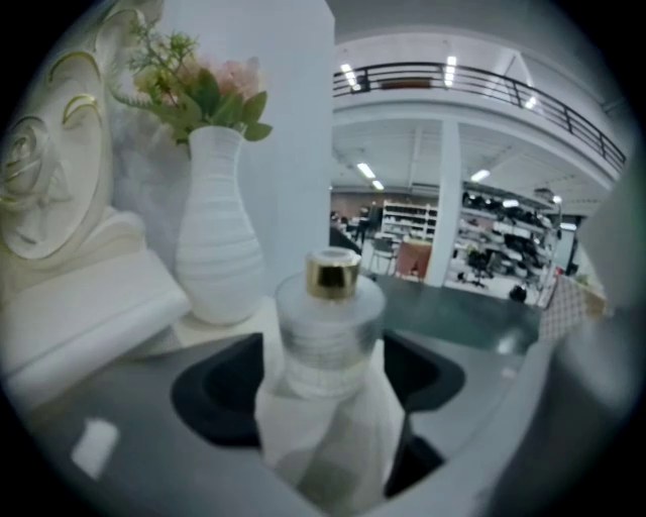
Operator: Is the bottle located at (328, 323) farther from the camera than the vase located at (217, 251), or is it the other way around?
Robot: The vase
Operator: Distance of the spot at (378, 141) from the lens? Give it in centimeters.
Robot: About 242.8 centimeters
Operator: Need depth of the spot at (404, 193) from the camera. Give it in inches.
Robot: About 152.0 inches
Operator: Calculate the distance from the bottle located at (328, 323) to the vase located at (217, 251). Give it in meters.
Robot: About 0.125 meters
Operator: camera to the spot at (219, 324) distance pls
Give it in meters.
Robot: About 0.139 meters
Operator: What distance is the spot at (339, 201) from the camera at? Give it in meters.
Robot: About 4.700 meters
